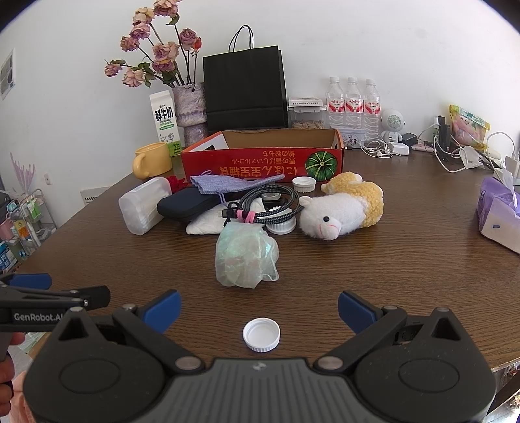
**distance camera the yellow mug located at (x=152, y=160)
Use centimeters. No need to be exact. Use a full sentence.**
Seen from the camera, the yellow mug located at (x=152, y=160) lies at a depth of 57 cm.

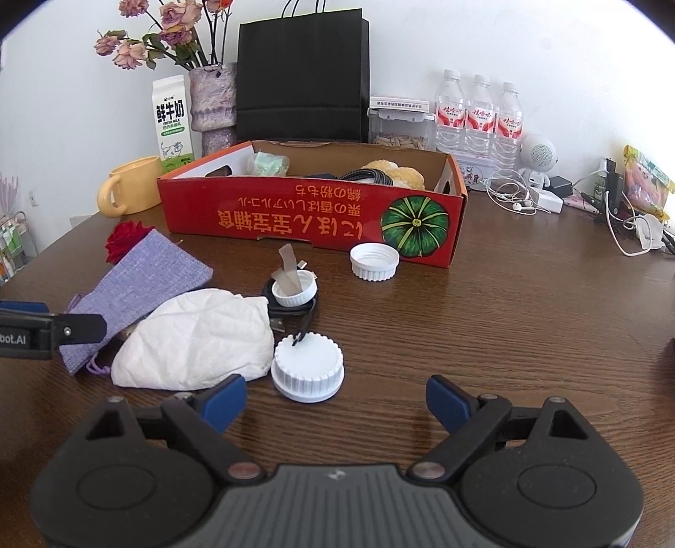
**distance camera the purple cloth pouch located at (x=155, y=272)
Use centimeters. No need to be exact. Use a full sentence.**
Seen from the camera, the purple cloth pouch located at (x=155, y=272) lies at a depth of 24 cm.

